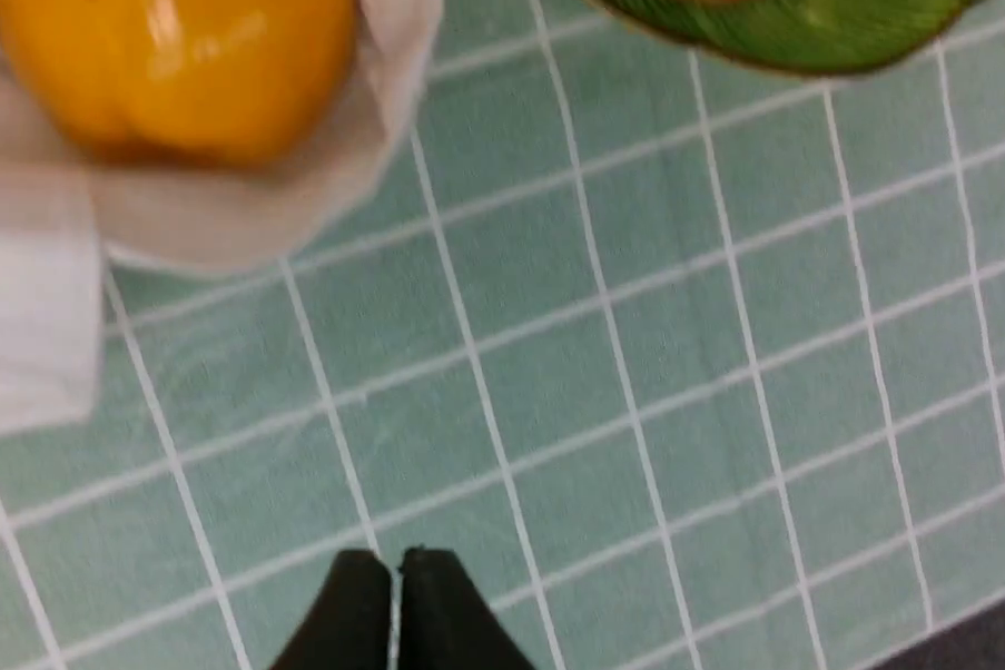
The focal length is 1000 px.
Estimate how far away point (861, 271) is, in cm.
34.4
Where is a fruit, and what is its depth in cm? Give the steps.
Position in the image: (174, 51)
Opposite edges: (10, 66), (347, 66)
Size in the image = 347 - 10 = 337 px
Real size ≈ 7.0 cm
Distance from the camera = focal length × real size / size in the image = 1000 × 7.0 / 337 = 20.8 cm
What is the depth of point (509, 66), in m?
0.297
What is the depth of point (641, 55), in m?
0.309
